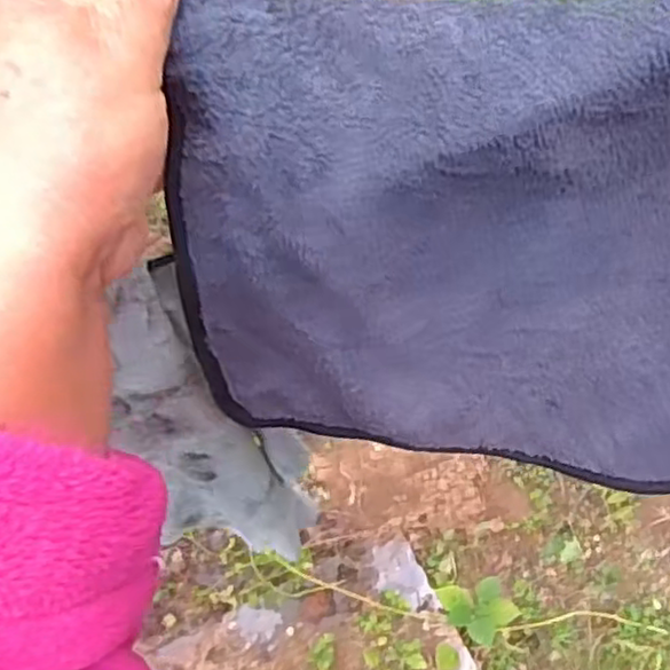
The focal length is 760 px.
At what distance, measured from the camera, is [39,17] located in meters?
0.247

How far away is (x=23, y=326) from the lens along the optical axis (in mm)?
233

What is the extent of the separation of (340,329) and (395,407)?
0.058 metres

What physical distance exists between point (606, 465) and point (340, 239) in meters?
0.191

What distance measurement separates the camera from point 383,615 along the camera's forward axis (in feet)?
4.194

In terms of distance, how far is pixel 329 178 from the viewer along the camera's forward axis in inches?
11.59

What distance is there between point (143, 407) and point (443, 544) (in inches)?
40.89

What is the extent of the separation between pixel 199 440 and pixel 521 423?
0.180m

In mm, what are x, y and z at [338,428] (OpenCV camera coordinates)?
(5, 51, 393)

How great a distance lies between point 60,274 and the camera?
0.784 ft

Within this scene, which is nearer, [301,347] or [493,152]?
[493,152]

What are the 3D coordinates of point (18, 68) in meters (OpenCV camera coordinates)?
(-0.080, -0.069, 0.239)

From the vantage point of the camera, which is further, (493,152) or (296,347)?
(296,347)

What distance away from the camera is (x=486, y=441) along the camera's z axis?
391 mm

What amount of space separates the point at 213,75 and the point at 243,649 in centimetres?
121.1

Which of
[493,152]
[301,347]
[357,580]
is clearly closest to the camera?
[493,152]

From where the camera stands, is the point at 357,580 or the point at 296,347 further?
the point at 357,580

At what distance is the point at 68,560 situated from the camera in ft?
0.765

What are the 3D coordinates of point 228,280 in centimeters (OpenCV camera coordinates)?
(-3.7, -1.8, 31.2)

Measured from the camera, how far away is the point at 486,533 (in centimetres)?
137.2

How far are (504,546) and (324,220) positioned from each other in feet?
3.897

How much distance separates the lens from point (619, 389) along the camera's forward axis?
37.4cm

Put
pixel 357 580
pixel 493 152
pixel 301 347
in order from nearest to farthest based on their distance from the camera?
pixel 493 152 < pixel 301 347 < pixel 357 580
